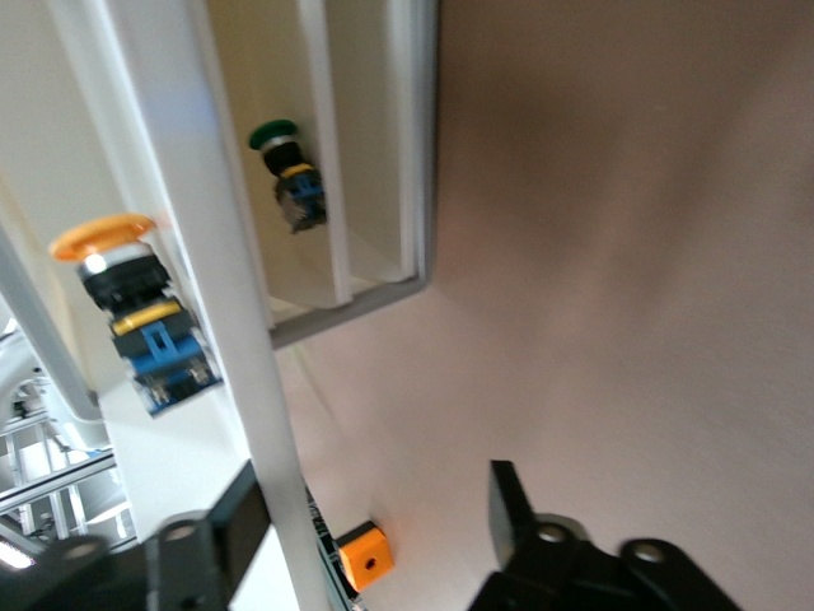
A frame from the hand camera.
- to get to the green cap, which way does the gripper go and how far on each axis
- left 9.3 centimetres, up 17.7 centimetres, forward 21.3 centimetres
